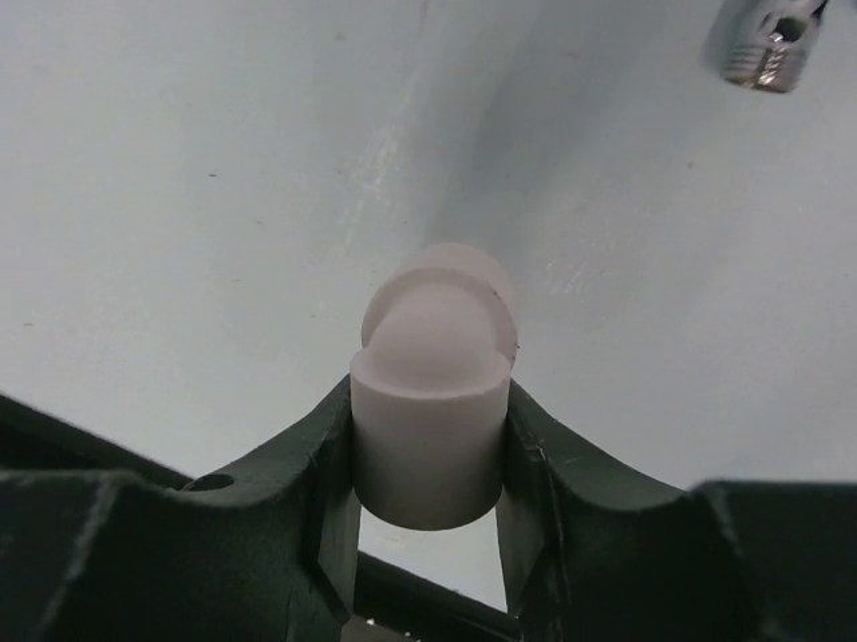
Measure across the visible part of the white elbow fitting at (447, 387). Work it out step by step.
Actual size ~ 3.2 cm
Edges: (351, 377), (508, 394)
Size in the image = sqrt((508 - 351)**2 + (394 - 377)**2) = 158 px
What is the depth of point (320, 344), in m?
0.21
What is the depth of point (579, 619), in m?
0.07
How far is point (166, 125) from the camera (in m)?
0.18
